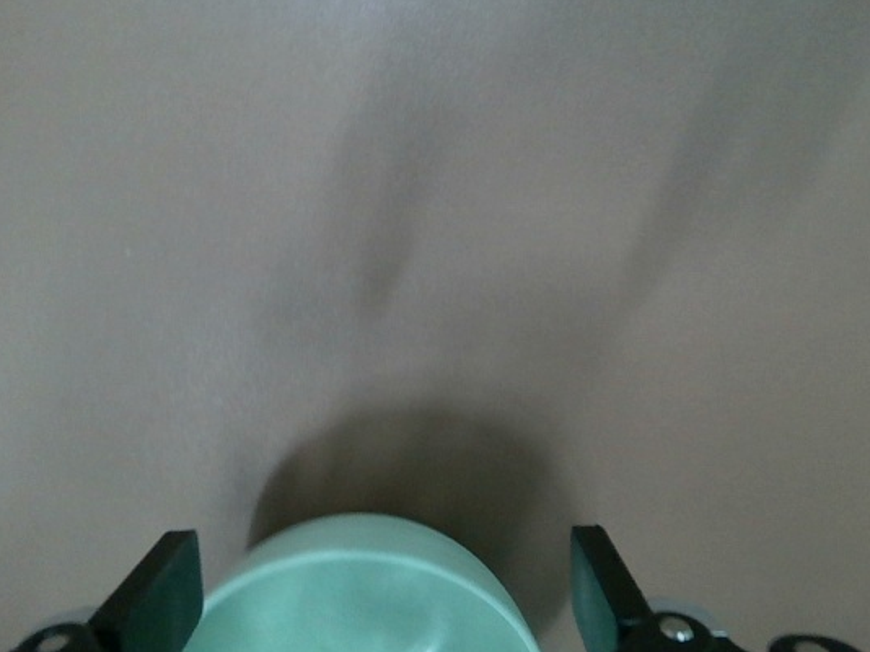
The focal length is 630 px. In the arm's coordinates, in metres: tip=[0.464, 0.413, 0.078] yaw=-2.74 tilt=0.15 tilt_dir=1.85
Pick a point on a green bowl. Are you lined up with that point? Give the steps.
Green bowl: at (352, 603)
Where the gripper would land: (403, 412)
Offset right in the picture ≈ -0.020 m
Offset up in the picture ≈ -0.075 m
Picture right, in the arm's axes = (cos(yaw), sin(yaw)) = (cos(-2.74), sin(-2.74)) = (-0.920, -0.391)
Picture up, in the arm's axes = (-sin(yaw), cos(yaw)) = (0.391, -0.920)
Move = offset right * picture right + offset up * picture up = -0.020 * (-0.920, -0.391) + (-0.075) * (0.391, -0.920) = (-0.011, 0.077) m
Target = tip + move = (0.464, 0.413) + (-0.011, 0.077) = (0.453, 0.490) m
Distance to move = sqrt((-0.011)^2 + 0.077^2) = 0.078 m
Lined up (within 0.02 m)? 0.078 >= 0.02, so no
